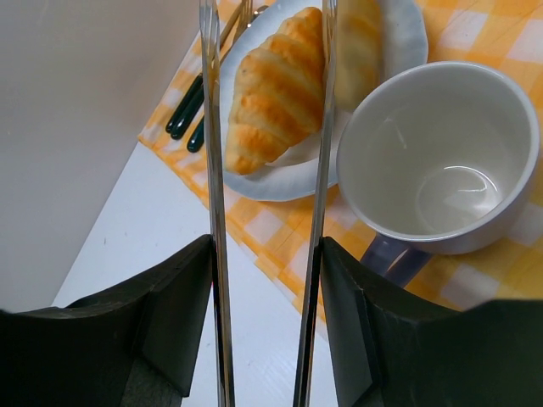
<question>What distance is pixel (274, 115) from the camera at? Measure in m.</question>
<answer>I'd estimate 0.252 m.</answer>
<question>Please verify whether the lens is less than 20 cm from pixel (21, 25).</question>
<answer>no</answer>
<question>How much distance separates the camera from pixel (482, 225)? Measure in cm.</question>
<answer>Around 12.5 cm.</answer>
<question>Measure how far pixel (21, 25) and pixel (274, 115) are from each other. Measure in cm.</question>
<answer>roughly 30.7 cm</answer>
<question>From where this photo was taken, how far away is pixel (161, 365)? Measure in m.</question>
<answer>I'd say 0.085 m.</answer>
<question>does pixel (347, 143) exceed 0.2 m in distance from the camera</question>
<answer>no</answer>
